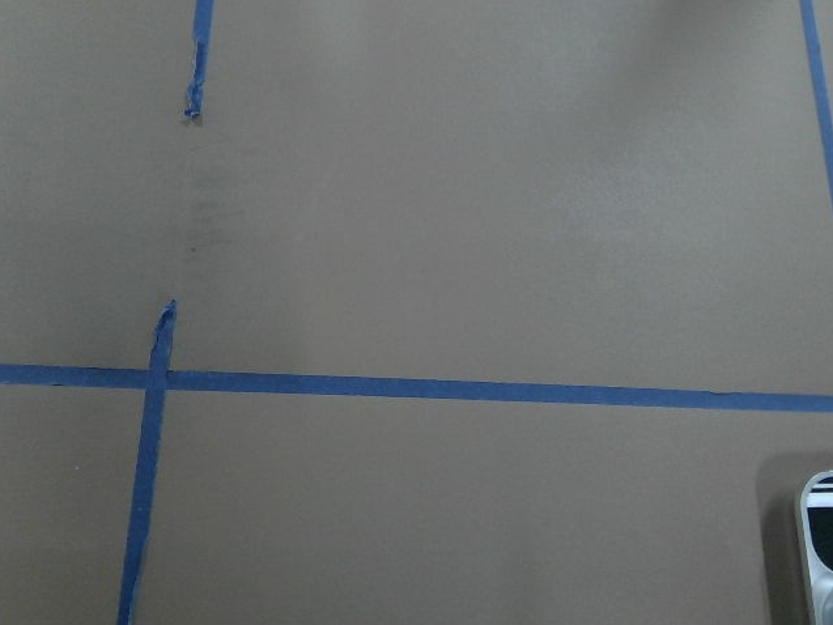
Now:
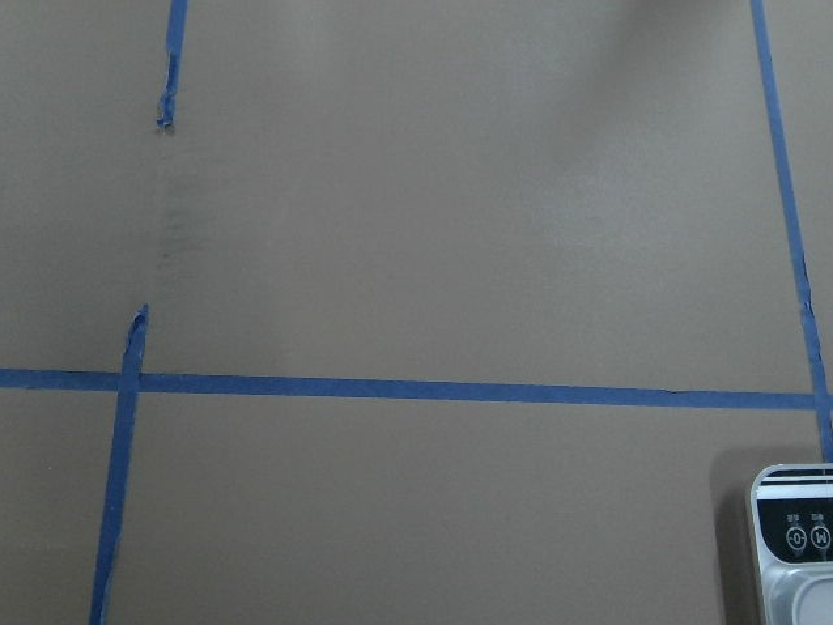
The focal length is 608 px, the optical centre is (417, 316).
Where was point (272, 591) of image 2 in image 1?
[303, 596]
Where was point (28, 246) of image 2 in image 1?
[54, 239]
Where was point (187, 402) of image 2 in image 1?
[216, 400]
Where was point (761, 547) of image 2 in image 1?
[812, 557]
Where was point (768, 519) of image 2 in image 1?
[819, 528]
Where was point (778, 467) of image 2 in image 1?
[829, 473]
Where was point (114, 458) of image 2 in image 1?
[142, 457]
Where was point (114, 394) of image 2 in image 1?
[141, 391]
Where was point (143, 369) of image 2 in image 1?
[171, 366]
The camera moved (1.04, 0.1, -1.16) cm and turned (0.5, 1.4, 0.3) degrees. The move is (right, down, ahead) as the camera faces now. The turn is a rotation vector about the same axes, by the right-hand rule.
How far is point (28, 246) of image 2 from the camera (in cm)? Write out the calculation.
In image 1: (54, 239)
Lens distortion: small
Corrected for the turn = (54, 239) rotated by (-0.5, -1.4, -0.3) degrees = (34, 245)
Shift in x = 34 − 28 = 6 px, too small to triangulate
Estimated depth ≈ 32.7 cm
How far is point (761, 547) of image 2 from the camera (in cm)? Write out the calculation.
In image 1: (812, 557)
Lens distortion: small
Corrected for the turn = (812, 557) rotated by (-0.5, -1.4, -0.3) degrees = (794, 557)
Shift in x = 794 − 761 = 33 px
Pixels from centre = 794 − 417 = 377 px
Depth = (focal length × move right − pixels from centre × move ahead) / shift = (608 × 1.04 − 377 × (-1.16)) / 33 = (632.32 − (-437.32)) / 33 = 1069.64 / 33 = 32.4 cm
